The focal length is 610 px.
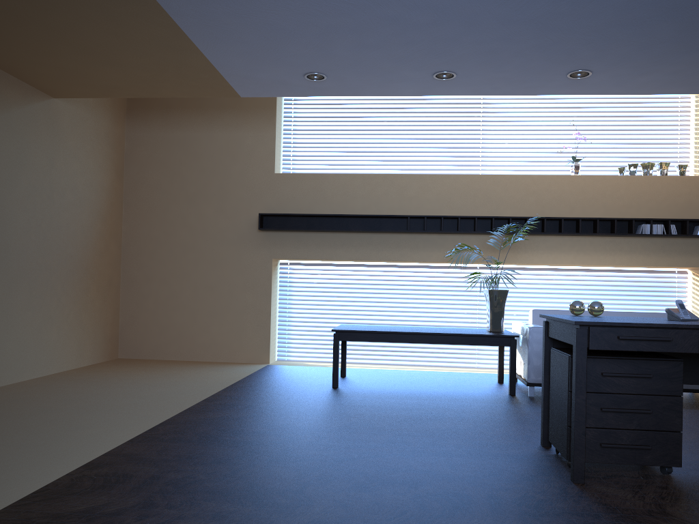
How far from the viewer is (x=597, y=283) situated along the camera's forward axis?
26.2 ft

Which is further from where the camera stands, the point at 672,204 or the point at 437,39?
the point at 672,204

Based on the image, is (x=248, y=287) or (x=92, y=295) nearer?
(x=92, y=295)

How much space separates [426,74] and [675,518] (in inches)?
163

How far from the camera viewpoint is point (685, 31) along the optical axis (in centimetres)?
453

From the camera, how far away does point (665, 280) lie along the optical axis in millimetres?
7896

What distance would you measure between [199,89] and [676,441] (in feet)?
17.1

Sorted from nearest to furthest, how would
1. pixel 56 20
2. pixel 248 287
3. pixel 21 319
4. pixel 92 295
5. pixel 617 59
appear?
pixel 56 20
pixel 617 59
pixel 21 319
pixel 92 295
pixel 248 287

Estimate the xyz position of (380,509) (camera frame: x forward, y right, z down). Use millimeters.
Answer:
(2857, 147, 1093)

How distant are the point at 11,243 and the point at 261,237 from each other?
301 centimetres

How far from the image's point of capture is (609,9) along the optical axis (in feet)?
13.9

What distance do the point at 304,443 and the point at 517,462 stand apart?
53.5 inches

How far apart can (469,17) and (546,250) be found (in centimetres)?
400

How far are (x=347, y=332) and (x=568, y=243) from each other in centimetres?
328

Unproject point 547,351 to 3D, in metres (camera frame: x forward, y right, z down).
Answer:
(4.09, 1.34, 0.50)

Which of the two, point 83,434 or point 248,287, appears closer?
point 83,434

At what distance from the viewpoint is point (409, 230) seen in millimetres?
7669

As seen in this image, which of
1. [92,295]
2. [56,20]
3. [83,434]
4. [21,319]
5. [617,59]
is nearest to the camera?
[83,434]

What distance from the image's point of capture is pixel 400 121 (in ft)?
27.1

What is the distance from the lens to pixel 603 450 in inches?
138

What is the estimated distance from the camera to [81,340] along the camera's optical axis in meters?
7.28

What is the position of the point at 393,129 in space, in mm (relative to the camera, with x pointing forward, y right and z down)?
(8264, 601, -2031)

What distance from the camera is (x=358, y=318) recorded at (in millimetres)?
8262
